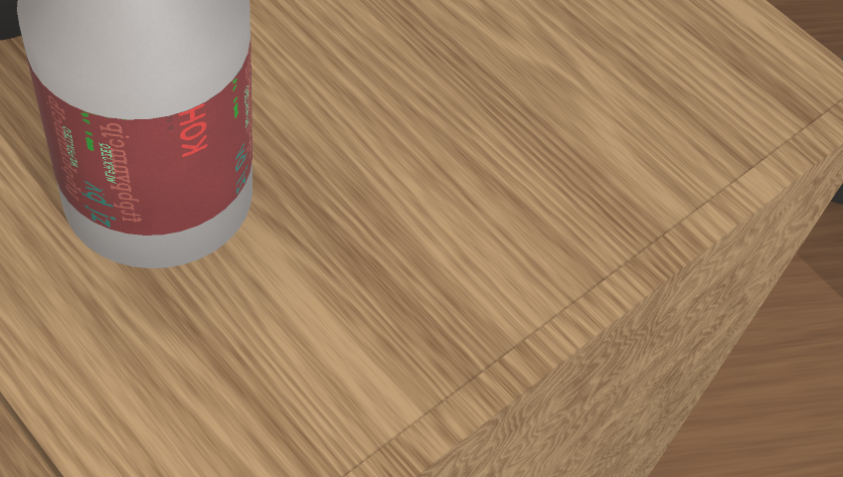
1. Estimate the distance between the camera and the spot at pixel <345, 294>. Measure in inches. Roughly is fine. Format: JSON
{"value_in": 12}
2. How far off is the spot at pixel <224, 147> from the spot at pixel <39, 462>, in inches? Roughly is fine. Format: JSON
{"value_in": 14}
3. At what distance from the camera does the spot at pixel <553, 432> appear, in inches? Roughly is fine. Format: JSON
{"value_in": 14}
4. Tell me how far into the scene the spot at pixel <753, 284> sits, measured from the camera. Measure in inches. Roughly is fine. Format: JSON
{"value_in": 16}
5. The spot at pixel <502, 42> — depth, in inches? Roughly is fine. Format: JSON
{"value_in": 14}
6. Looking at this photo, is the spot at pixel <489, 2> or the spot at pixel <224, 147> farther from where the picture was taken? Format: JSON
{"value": "spot at pixel <489, 2>"}
